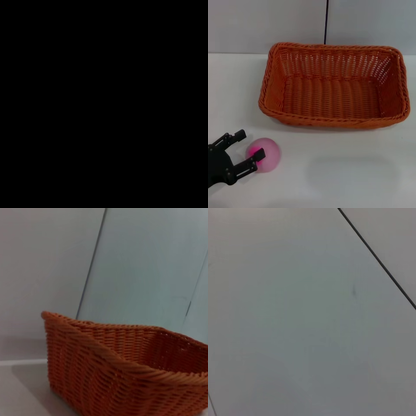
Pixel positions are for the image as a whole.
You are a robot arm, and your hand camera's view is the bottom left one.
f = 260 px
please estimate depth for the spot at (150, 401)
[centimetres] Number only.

29.1

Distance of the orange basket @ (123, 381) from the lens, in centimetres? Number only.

28.6

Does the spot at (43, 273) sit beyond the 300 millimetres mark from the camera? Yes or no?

yes

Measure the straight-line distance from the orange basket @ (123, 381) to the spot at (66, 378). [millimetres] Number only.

107

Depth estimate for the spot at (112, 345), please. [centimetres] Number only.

48.5

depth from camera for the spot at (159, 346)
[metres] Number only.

0.547

